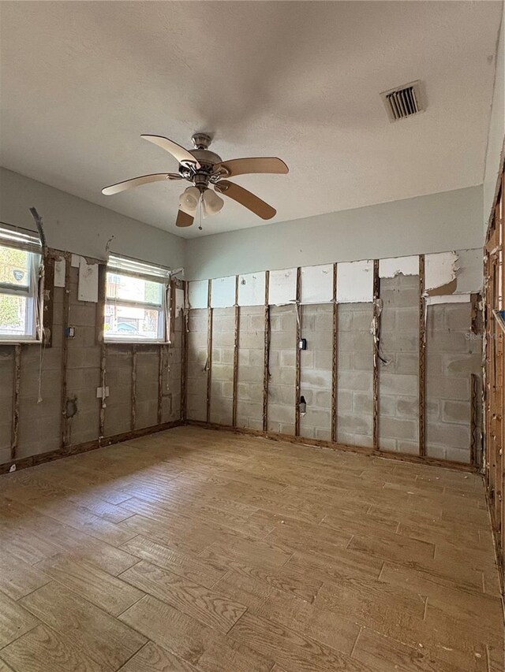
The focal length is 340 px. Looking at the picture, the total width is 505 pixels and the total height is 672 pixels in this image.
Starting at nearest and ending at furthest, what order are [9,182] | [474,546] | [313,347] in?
[474,546] < [9,182] < [313,347]

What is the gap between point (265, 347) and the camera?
4.75m

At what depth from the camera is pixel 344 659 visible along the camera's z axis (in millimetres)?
1354

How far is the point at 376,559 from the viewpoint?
200cm

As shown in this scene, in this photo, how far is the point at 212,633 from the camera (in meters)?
1.46

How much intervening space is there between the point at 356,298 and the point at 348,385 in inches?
41.7

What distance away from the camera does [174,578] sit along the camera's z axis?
5.93 feet

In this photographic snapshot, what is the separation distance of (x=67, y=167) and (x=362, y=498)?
4.00m

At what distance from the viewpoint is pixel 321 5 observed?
5.43 ft

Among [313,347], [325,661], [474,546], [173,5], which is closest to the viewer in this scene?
[325,661]

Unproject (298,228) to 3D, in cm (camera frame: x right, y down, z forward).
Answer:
(62, -144, 458)

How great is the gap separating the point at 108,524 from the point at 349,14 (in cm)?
333

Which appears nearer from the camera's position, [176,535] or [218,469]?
[176,535]

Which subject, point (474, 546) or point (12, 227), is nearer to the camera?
point (474, 546)

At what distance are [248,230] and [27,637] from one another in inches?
181

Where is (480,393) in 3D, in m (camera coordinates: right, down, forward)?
(2.31, 0.58, 3.47)

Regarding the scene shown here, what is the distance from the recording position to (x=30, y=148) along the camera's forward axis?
9.70 ft

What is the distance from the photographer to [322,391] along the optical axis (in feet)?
14.2

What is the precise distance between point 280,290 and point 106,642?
389cm

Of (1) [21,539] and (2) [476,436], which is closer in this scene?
(1) [21,539]

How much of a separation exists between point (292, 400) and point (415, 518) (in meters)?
2.20

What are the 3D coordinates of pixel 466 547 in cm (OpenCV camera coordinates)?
(133, 132, 213)

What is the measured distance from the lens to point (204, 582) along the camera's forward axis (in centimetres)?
178
